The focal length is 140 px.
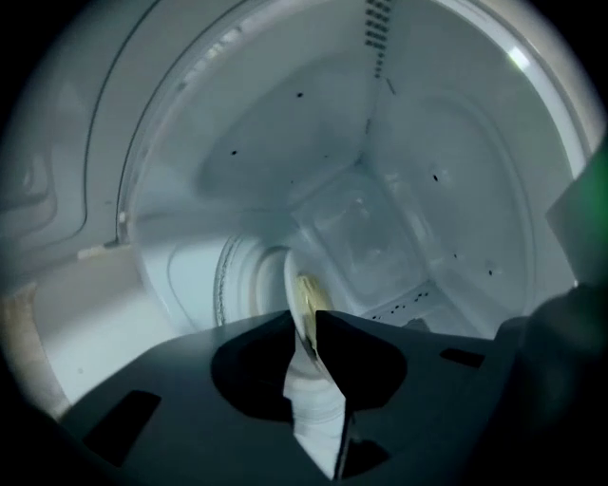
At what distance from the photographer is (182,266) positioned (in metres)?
0.08

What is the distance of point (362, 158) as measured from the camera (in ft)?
0.70

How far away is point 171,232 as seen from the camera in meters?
0.08

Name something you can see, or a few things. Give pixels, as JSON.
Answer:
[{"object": "plate", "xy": [314, 418]}]

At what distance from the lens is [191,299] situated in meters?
0.07

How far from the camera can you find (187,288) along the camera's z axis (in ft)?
0.24
